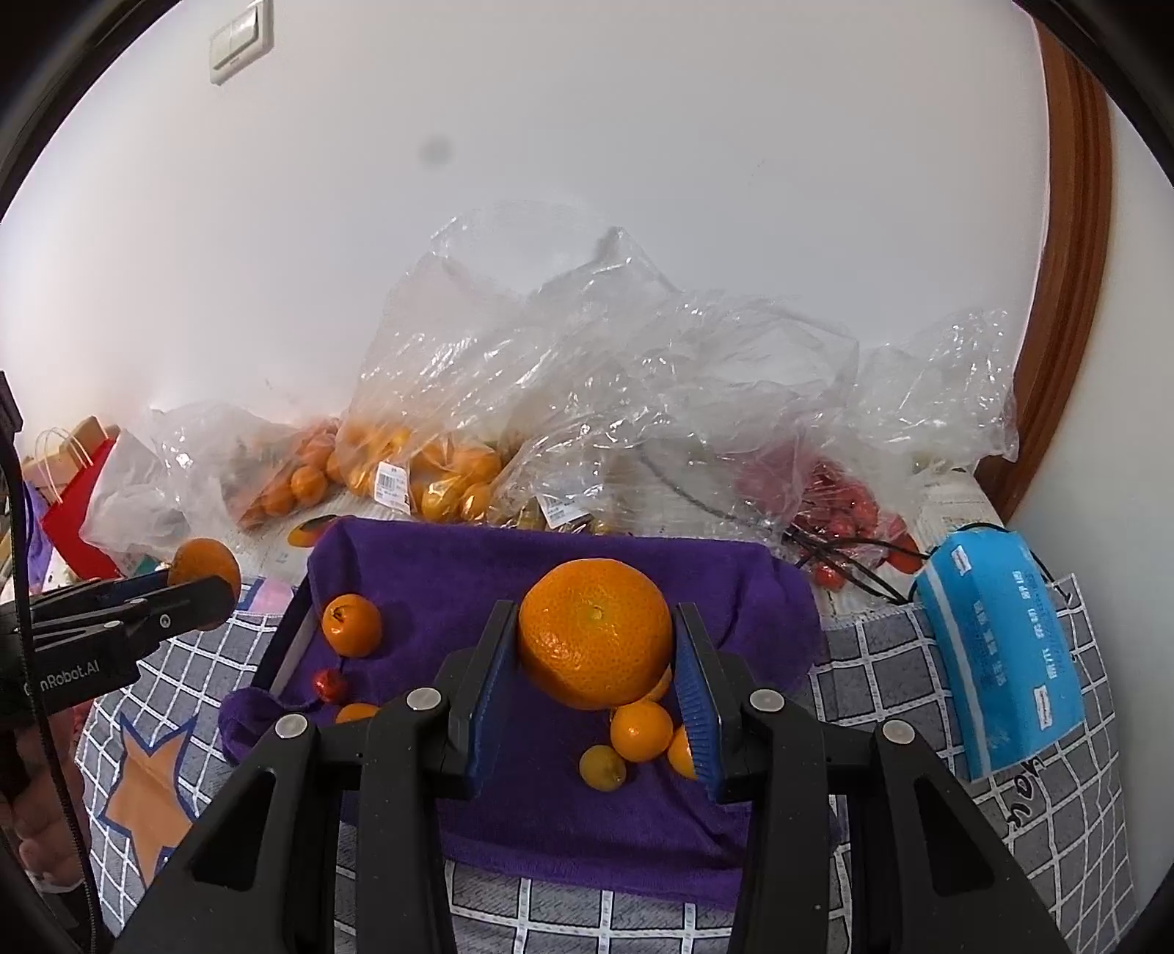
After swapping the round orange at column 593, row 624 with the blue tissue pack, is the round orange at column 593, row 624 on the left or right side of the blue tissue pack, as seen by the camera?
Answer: right
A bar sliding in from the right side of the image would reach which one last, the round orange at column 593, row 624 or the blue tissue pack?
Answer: the round orange
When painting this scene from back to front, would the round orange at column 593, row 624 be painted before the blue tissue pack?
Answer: no
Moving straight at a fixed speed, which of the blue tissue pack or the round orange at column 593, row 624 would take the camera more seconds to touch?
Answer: the blue tissue pack
